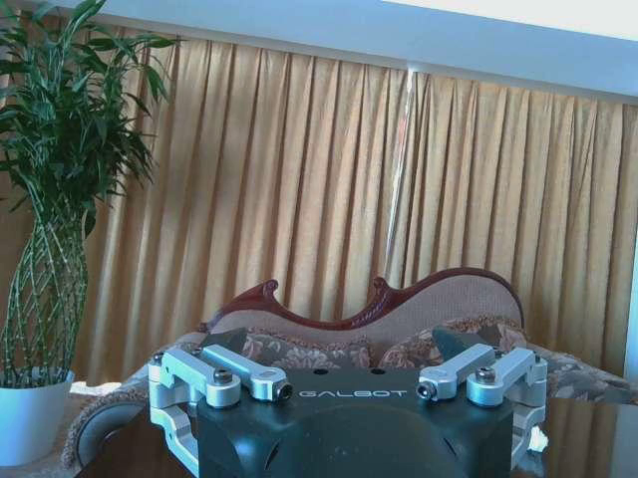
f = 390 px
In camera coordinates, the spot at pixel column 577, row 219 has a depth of 274.3 cm.
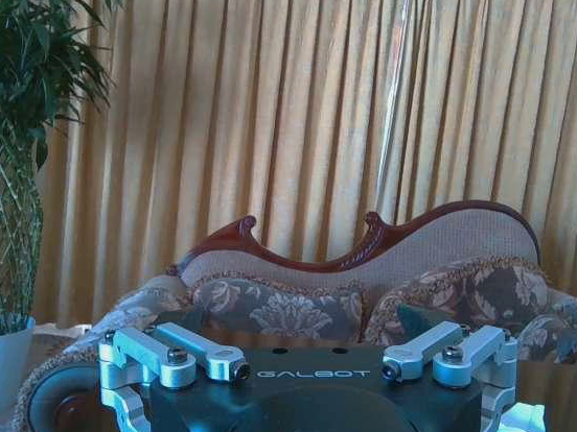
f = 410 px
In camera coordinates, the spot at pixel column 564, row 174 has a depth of 249.2 cm.
